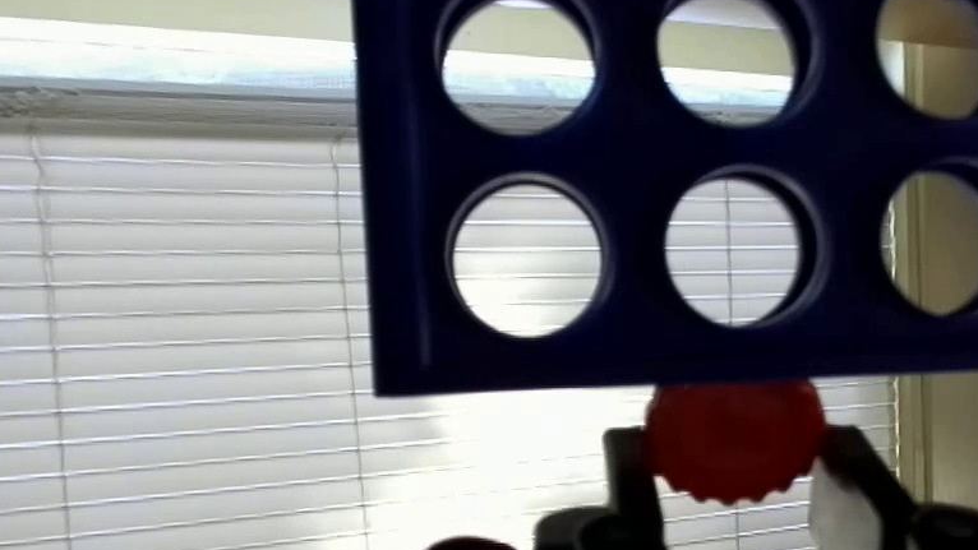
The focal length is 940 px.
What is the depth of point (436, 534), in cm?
73.6
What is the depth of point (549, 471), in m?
0.771
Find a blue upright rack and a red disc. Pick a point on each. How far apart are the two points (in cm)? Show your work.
Blue upright rack: at (624, 356), depth ≈ 14.7 cm
Red disc: at (733, 426), depth ≈ 15.3 cm
Offset across the image ≈ 2.1 cm
Depth offset = 15.3 - 14.7 = 0.6 cm
Straight-line distance = √(offset across the image² + depth offset²) = √(2.1² + 0.6²) = 2.2 cm
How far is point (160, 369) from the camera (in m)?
0.662
